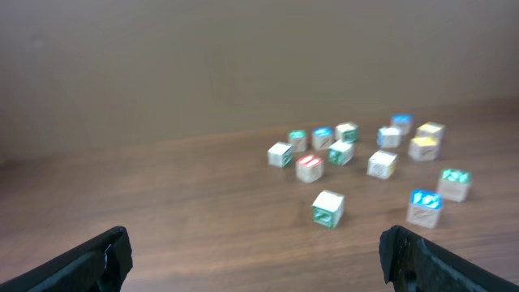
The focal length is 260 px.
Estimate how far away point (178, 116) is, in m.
0.61
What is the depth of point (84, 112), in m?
0.58
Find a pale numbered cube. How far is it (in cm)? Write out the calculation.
Position in the image: (424, 211)
Edge pixels: (421, 225), (428, 191)
Apparent size = sqrt((428 - 421)**2 + (225 - 191)**2) = 35 px
Actual size ~ 4.3 cm
Distance = focal length * actual size / apparent size = 260 * 4.3 / 35 = 31.9 cm
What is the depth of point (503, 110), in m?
0.59
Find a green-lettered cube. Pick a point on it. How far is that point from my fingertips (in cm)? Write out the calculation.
Where the fingertips would meet: pixel (258, 239), depth ~ 9.5 cm
Green-lettered cube: pixel (341, 149), depth ~ 45.2 cm
Ahead = object depth - fingertip depth = 45.2 - 9.5 = 35.7 cm
Right of the fingertips ~ 14.0 cm
Down from the fingertips ~ -2.9 cm
Distance = sqrt(ahead**2 + right**2 + down**2) = sqrt(35.7**2 + 14.0**2 + (-2.9)**2) = 38.5 cm
